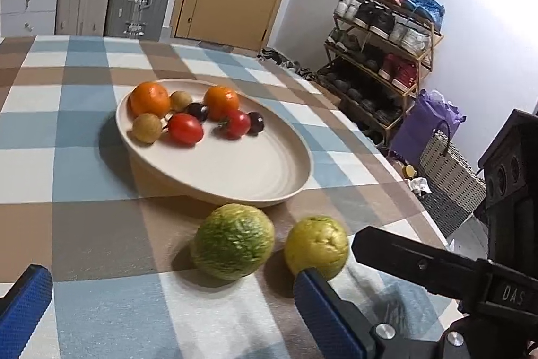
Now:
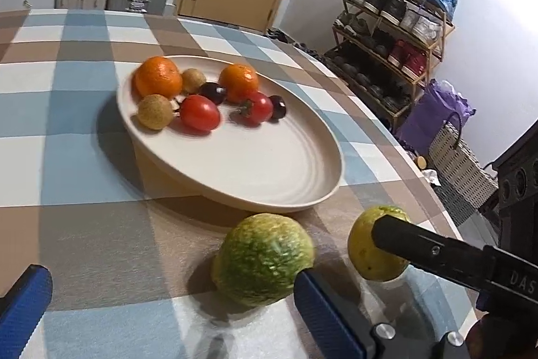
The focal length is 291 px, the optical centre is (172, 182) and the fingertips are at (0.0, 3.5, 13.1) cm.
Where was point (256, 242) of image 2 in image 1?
[223, 223]
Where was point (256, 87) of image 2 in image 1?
[236, 106]
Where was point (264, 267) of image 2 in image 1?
[229, 241]
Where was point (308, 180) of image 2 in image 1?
[281, 182]
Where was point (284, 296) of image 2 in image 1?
[251, 270]
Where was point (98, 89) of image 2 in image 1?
[99, 109]
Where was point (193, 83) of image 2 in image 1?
[181, 103]
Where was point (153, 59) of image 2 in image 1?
[145, 83]
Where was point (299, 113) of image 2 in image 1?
[276, 127]
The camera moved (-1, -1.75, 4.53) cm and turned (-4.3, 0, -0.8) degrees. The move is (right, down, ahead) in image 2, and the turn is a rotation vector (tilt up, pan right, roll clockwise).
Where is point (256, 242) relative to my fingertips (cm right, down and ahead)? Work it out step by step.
Same point in image 1: (223, 223)
Lens distortion: small
Corrected for the turn = (223, 223) rotated by (4.3, 0, 0.8) degrees = (222, 202)
Disparity in y = 202 − 242 = -40 px
Pixels from centre = 202 − 182 = 20 px
Depth = (focal length × move down − pixels from centre × move ahead) / disparity = (291 × (-1.75) − 20 × 4.53) / (-40) = (-509.25 − 90.6) / (-40) = -599.85 / (-40) = 15.0 cm
Right of the camera ≈ 4.5 cm
Down from the camera ≈ 3.2 cm
Offset = (right, down, depth) − fingertips = (4.5, 3.2, 15.0) − (0.0, 3.5, 13.1) = (4.5, -0.3, 1.9) cm
Between the fingers? no
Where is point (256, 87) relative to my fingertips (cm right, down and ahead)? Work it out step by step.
Same point in image 1: (236, 106)
Lens distortion: too large to triangulate
Depth by eye ≈ 30.6 cm
Right of the camera ≈ 9.5 cm
Down from the camera ≈ -10.7 cm
Offset = (right, down, depth) − fingertips = (9.5, -10.7, 30.6) − (0.0, 3.5, 13.1) = (9.5, -14.2, 17.5) cm
Between the fingers? no
